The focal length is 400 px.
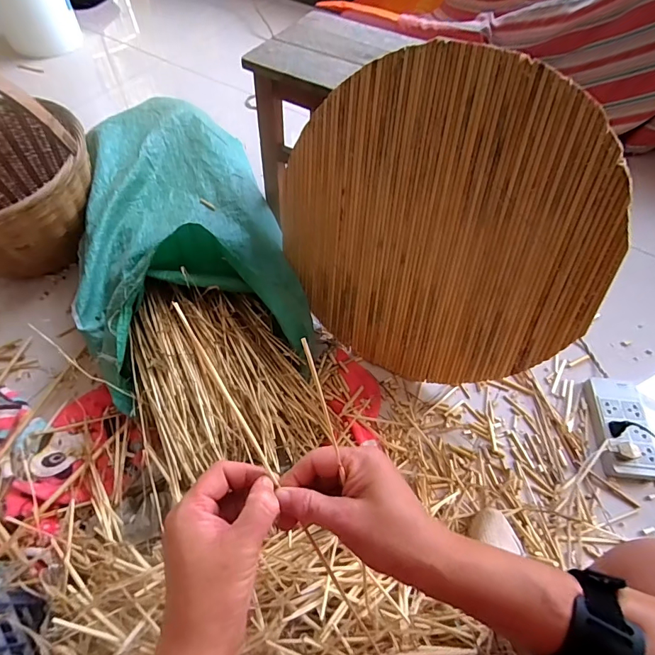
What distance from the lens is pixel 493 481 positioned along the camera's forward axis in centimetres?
76.8

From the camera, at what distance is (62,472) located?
2.424 feet

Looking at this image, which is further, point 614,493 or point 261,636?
point 614,493

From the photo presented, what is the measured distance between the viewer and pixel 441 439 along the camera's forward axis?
0.809 metres

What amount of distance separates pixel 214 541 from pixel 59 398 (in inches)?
29.34

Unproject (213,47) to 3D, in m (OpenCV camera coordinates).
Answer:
(-0.587, -1.434, 2.067)

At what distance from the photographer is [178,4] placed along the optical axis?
79.99 inches

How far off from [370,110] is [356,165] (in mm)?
86

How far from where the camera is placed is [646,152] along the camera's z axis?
4.509ft

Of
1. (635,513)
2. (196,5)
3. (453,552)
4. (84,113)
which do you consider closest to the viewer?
(453,552)

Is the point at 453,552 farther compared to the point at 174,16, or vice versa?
the point at 174,16

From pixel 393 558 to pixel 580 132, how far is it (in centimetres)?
56.3

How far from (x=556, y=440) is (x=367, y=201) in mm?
608

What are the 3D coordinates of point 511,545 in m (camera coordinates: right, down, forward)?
(0.312, 0.370, 0.684)

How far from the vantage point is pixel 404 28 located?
1.497 meters

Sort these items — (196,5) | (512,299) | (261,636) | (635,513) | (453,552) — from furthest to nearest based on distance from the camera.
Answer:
(196,5) > (635,513) > (512,299) > (261,636) > (453,552)

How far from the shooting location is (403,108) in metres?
0.610

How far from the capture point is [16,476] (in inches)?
28.61

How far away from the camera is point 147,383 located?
71.0 cm

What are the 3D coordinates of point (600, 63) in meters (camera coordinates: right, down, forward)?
(0.818, -0.792, 1.210)

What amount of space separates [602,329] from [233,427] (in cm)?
90.9

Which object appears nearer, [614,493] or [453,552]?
[453,552]

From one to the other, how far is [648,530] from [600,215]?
596 millimetres
